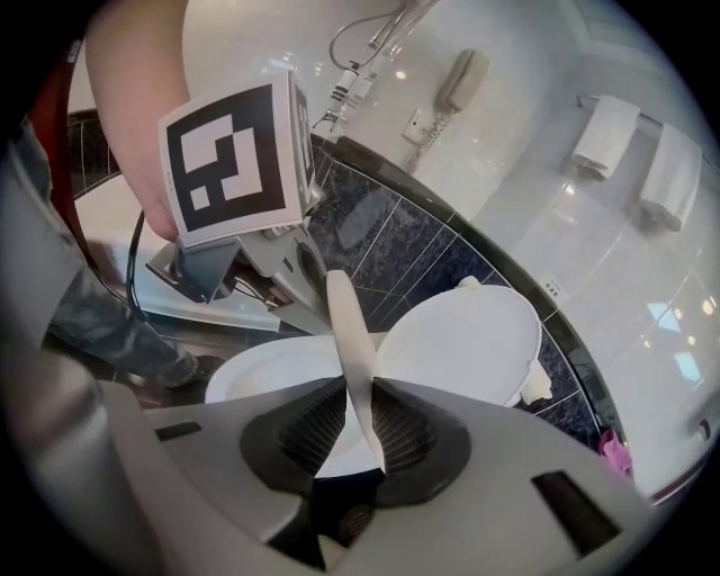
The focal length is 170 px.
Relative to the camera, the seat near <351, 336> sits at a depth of five inches.
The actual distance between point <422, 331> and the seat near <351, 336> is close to sixteen inches.
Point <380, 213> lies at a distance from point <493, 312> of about seventeen inches.
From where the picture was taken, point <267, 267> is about three inches away.
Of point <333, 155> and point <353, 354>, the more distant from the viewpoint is point <333, 155>.
